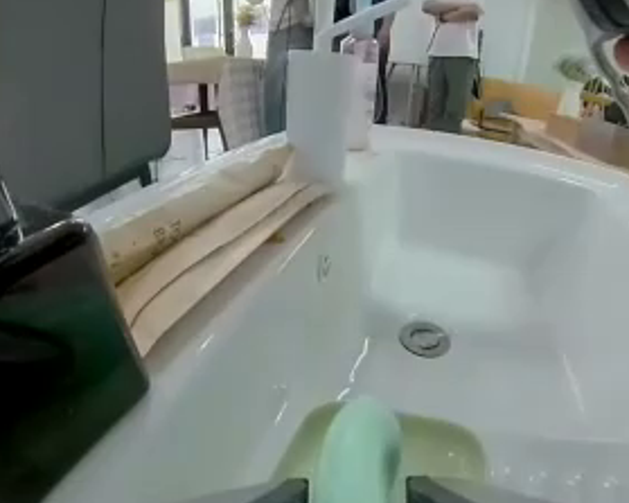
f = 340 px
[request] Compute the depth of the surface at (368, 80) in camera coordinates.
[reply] Around 421 mm.
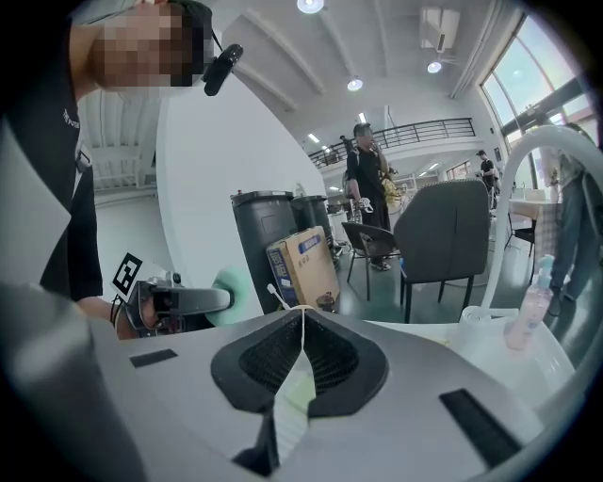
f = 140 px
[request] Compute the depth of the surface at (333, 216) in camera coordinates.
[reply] Around 3154 mm.
